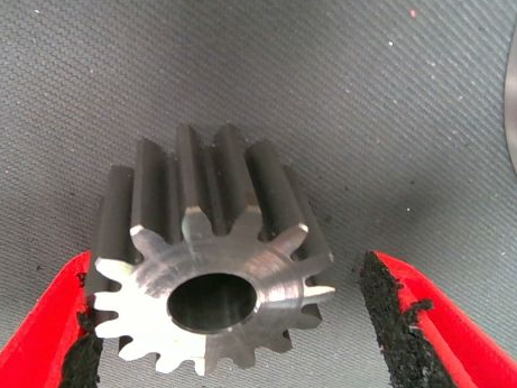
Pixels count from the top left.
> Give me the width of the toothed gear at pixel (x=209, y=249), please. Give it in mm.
about 39 millimetres
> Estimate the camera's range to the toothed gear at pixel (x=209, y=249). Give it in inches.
about 2.7 inches
